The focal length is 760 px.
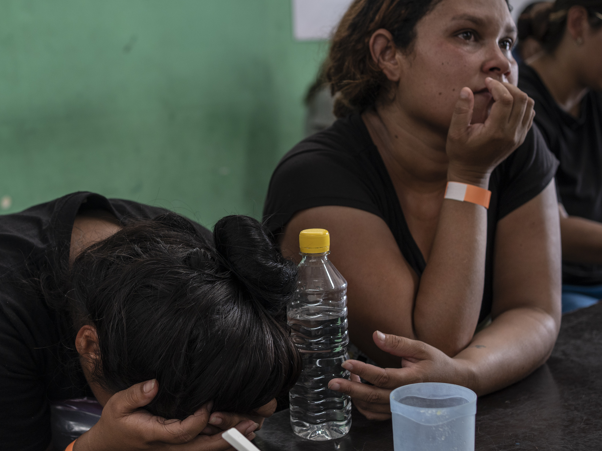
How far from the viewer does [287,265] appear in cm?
97

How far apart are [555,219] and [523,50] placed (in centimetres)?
118

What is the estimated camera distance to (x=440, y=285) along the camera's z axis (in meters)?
1.26

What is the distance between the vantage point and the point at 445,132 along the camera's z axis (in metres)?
1.39

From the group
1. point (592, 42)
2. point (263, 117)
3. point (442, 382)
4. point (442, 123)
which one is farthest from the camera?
point (263, 117)

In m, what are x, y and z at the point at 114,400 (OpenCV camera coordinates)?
(-0.23, 0.21, 0.92)

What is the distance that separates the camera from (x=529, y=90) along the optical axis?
84.5 inches

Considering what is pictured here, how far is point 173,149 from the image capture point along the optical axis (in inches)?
113

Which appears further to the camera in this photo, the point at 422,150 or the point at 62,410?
the point at 422,150

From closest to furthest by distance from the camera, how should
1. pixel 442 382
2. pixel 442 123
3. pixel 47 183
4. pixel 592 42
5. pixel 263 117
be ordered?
pixel 442 382, pixel 442 123, pixel 592 42, pixel 47 183, pixel 263 117

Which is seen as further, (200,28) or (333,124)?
(200,28)

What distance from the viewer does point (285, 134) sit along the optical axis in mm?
3266

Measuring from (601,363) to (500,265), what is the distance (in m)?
0.27

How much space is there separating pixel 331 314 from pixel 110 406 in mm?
350

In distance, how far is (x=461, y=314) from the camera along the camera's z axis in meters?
1.25

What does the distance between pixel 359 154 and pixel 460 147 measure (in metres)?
0.21

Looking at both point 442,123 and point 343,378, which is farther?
point 442,123

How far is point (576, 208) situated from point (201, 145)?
1.42 m

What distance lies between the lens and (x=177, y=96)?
2863 millimetres

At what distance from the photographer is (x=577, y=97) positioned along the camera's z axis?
2248 millimetres

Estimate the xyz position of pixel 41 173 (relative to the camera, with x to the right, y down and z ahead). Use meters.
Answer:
(-0.87, -0.17, 2.52)

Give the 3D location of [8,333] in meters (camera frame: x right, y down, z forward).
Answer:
(-0.40, 0.15, 1.02)

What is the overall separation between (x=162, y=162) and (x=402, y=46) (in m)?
1.61
